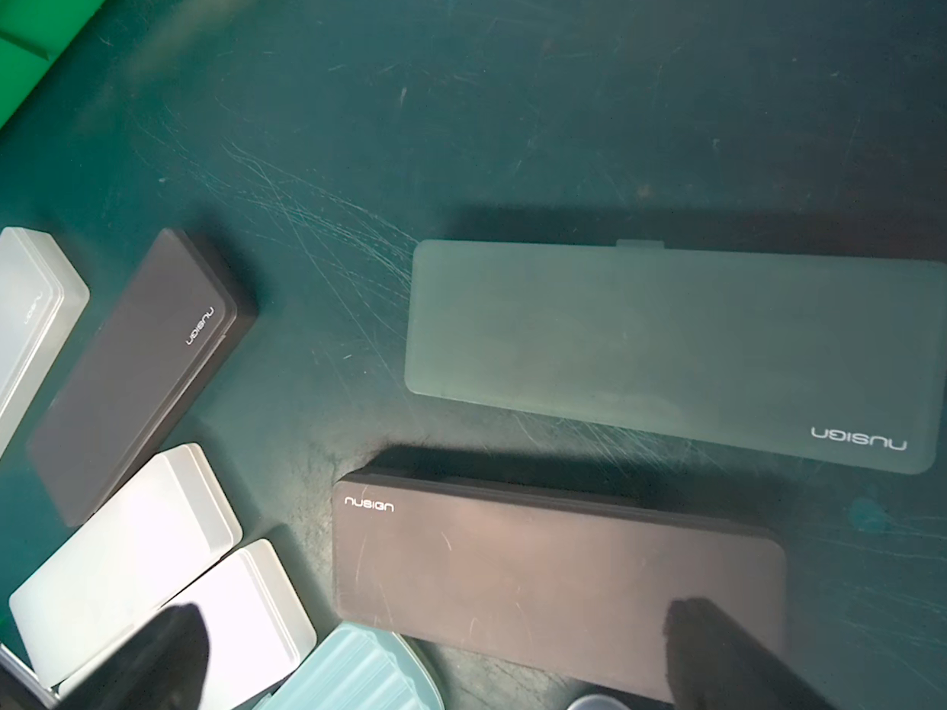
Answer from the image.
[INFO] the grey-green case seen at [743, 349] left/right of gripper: Right
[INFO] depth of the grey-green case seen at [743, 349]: 19 cm
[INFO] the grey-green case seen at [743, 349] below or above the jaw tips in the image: Above
